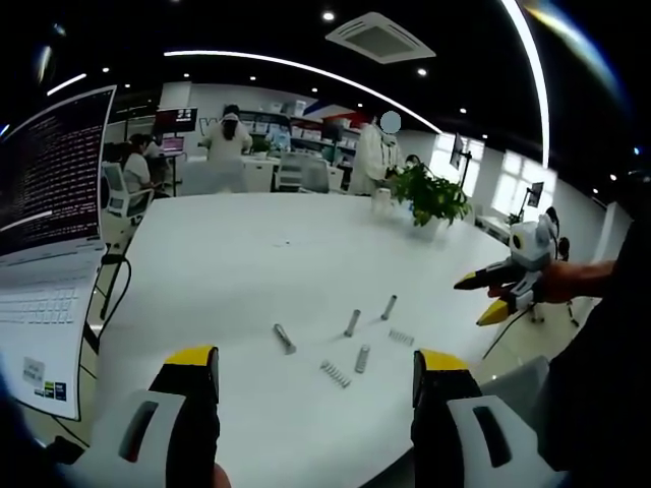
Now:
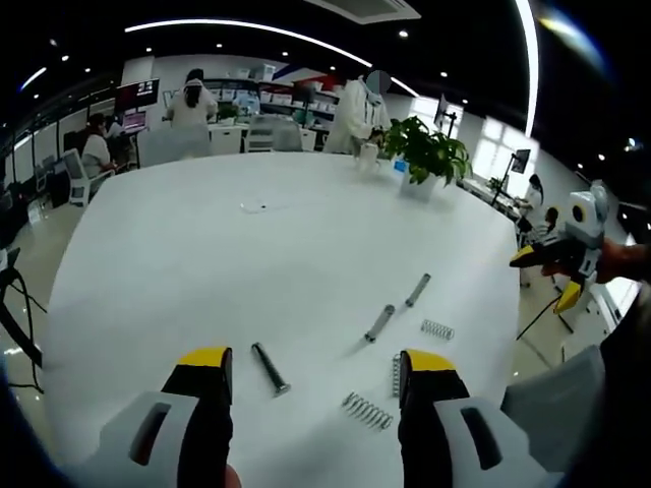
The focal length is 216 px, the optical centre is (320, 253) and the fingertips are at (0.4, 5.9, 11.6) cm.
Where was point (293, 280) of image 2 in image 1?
[303, 294]
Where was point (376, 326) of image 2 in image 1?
[350, 326]
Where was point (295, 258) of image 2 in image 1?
[307, 281]
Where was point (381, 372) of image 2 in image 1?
[352, 355]
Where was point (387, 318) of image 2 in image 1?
[356, 319]
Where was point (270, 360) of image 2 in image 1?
[284, 335]
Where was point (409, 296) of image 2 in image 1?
[384, 312]
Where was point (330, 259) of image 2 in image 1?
[332, 283]
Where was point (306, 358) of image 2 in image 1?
[304, 338]
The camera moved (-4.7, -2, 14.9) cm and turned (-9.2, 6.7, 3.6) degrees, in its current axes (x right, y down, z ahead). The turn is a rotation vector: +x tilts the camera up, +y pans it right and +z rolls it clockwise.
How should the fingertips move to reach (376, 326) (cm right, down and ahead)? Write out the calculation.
Same point in image 1: (350, 326)
Lens distortion: small
With the camera's turn undone = (350, 326) rotated by (9.2, -6.7, -3.6) degrees = (327, 287)
Shift in x = 327 − 376 = -49 px
Pixels from centre = 327 − 320 = 7 px
Depth = (focal length × move right − pixels from centre × move ahead) ÷ shift = (216 × (-4.7) − 7 × 14.9) ÷ (-49) = (-1015.2 − 104.3) ÷ (-49) = -1119.5 ÷ (-49) = 22.8 cm
Right of the camera ≈ 6.4 cm
Down from the camera ≈ 8.3 cm
Offset = (right, down, depth) − fingertips = (6.4, 8.3, 22.8) − (0.4, 5.9, 11.6) = (6.0, 2.4, 11.2) cm
Between the fingers? no
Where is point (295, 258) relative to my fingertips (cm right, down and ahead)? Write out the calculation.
Same point in image 1: (307, 281)
Lens distortion: small
With the camera's turn undone = (307, 281) rotated by (9.2, -6.7, -3.6) degrees = (282, 248)
Shift in x = 282 − 295 = -13 px
Pixels from centre = 282 − 320 = -38 px
Depth = (focal length × move right − pixels from centre × move ahead) ÷ shift = (216 × (-4.7) − (-38) × 14.9) ÷ (-13) = (-1015.2 − (-566.2)) ÷ (-13) = -449 ÷ (-13) = 34.5 cm
Right of the camera = (x − centre x) × depth ÷ focal length = (295 − 320) × 34.5 ÷ 216 = -4.0 cm
Down from the camera = (y − centre y) × depth ÷ focal length = (258 − 253) × 34.5 ÷ 216 = 0.8 cm
Offset = (right, down, depth) − fingertips = (-4.0, 0.8, 34.5) − (0.4, 5.9, 11.6) = (-4.4, -5.1, 22.9) cm
Between the fingers? no
